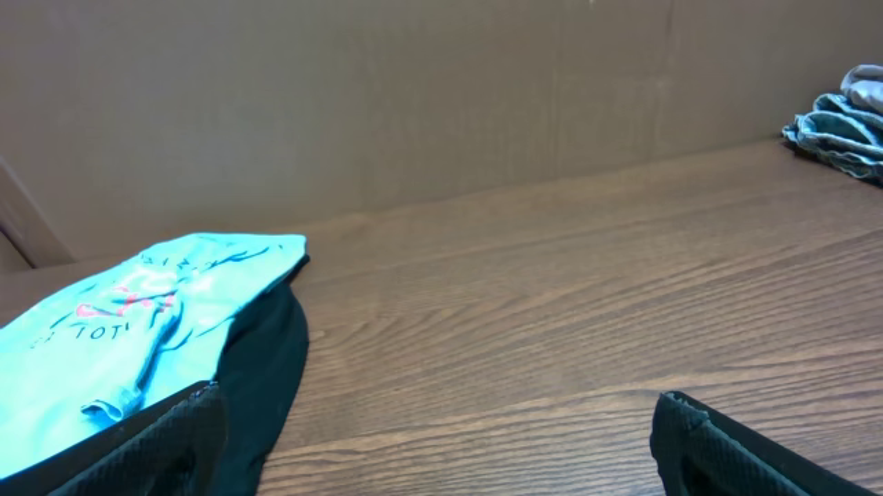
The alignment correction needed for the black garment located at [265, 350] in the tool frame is 5.8in left and 6.6in down.
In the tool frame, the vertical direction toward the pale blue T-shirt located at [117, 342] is down.
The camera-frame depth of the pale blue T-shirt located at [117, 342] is 15.2in.
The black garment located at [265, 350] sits 12.6in from the gripper's fingertips.
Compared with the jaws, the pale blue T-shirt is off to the left.
